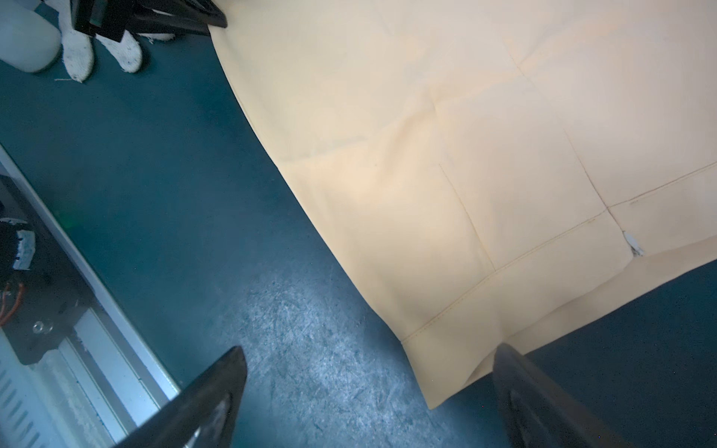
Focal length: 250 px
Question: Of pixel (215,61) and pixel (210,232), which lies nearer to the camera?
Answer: pixel (210,232)

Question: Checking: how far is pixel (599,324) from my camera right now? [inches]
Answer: 6.3

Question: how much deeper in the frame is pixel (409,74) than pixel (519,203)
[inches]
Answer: 1.4

